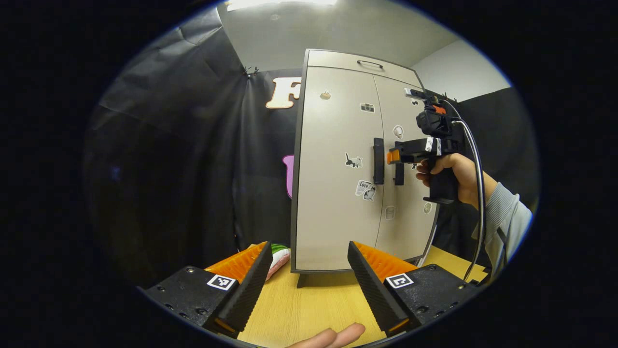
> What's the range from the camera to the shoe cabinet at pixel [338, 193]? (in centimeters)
approx. 41.8 centimeters
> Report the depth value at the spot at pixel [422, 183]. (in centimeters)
approx. 41.8 centimeters
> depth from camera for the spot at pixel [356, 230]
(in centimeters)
approx. 42.2 centimeters
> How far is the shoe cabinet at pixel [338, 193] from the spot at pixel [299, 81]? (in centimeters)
approx. 85.1 centimeters
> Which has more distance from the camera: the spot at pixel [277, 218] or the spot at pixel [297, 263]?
the spot at pixel [277, 218]
